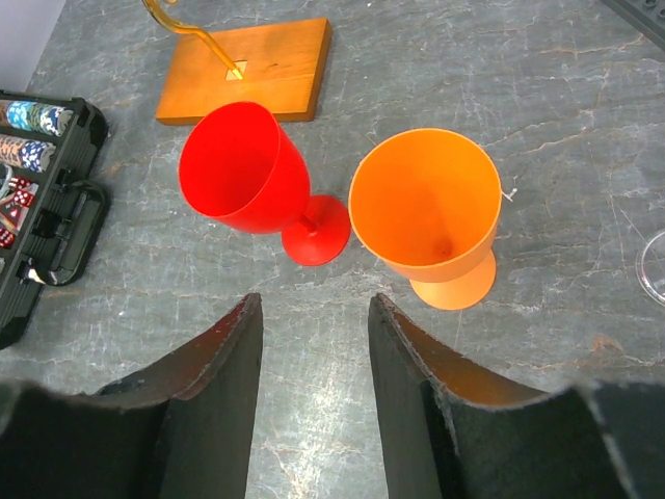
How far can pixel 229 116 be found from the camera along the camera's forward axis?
32.2cm

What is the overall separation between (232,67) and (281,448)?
16.33 inches

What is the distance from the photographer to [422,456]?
2.70 inches

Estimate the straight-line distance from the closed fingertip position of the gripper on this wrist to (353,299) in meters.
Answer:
0.274

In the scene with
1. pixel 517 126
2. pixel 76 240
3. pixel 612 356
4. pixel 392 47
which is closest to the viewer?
pixel 612 356

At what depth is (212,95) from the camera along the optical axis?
530 millimetres

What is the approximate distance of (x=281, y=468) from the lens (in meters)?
0.400

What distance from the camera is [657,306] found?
33.8 cm

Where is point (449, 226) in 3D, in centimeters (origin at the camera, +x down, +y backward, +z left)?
(-1.8, -34.2, -8.8)

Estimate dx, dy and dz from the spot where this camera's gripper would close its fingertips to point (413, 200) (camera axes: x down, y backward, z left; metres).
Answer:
(-0.051, -0.165, -0.061)

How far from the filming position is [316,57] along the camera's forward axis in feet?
1.606

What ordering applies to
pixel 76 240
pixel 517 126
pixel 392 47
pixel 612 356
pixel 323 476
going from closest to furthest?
1. pixel 612 356
2. pixel 323 476
3. pixel 517 126
4. pixel 392 47
5. pixel 76 240

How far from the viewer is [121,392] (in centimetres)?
6.8

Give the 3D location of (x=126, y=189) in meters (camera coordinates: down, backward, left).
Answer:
(-0.076, -0.564, 0.264)

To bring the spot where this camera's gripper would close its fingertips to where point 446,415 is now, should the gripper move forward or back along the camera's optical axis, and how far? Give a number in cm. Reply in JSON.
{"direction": "back", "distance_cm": 9.3}

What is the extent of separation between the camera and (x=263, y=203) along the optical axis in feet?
0.971

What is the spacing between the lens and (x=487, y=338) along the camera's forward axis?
37.2 cm

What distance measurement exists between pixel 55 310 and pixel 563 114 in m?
0.604

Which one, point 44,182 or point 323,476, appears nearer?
point 323,476

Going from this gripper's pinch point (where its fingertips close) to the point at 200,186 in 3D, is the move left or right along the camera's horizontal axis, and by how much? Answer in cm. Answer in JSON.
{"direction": "left", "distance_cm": 9.1}

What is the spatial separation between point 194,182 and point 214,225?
0.182 m

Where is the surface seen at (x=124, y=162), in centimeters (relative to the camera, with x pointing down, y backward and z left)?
(-11.4, -57.9, 27.3)

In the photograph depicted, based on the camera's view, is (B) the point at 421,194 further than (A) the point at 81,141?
No

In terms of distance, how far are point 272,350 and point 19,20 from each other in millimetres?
736

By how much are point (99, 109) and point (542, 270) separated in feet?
1.987

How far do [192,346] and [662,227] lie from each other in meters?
0.384

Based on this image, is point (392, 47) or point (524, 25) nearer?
point (524, 25)
